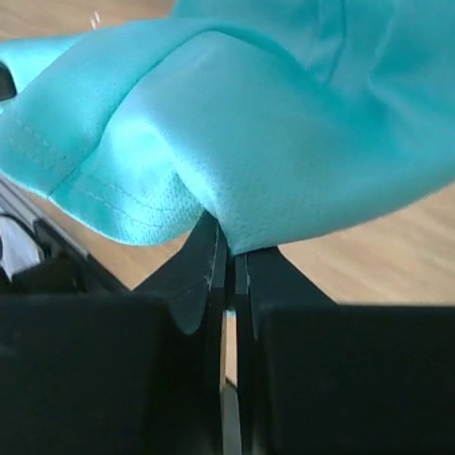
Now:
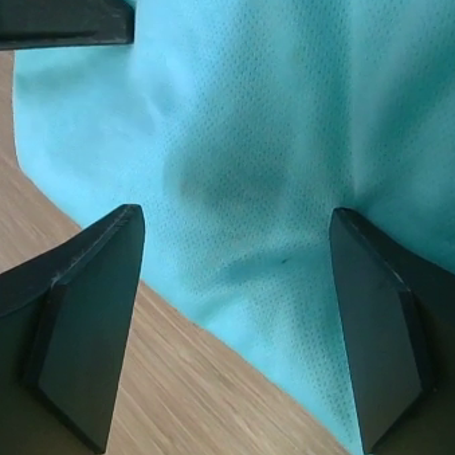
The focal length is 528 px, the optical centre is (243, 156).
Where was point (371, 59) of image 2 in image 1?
out of view
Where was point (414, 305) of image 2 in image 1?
on the gripper
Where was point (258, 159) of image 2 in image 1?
out of view
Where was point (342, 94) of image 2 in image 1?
out of view
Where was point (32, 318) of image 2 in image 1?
on the gripper
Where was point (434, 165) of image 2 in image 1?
out of view
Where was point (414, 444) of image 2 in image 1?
on the gripper
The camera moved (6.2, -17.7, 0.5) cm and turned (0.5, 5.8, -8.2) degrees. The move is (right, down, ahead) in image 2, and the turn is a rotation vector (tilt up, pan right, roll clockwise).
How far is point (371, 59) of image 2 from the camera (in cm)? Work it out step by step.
Same point in image 1: out of view, so can't triangulate
Depth ≈ 13.3 cm
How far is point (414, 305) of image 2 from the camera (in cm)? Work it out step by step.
Same point in image 1: it moves with the camera, so can't triangulate
Depth ≈ 8.2 cm
